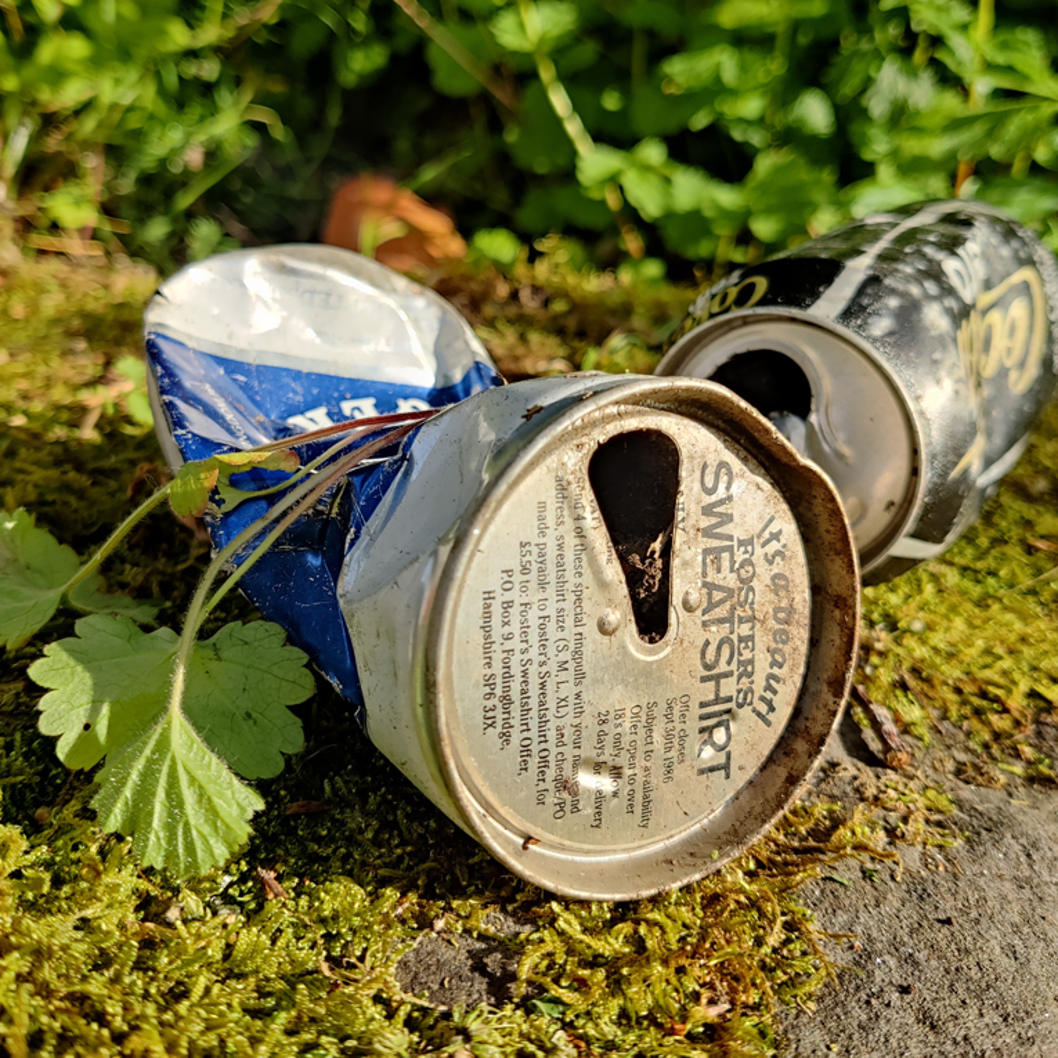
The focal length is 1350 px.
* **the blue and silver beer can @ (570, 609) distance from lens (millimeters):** 187
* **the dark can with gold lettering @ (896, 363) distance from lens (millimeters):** 233
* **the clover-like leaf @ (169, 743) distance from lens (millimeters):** 193
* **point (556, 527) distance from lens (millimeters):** 184
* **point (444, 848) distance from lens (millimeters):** 207
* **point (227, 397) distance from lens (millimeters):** 240
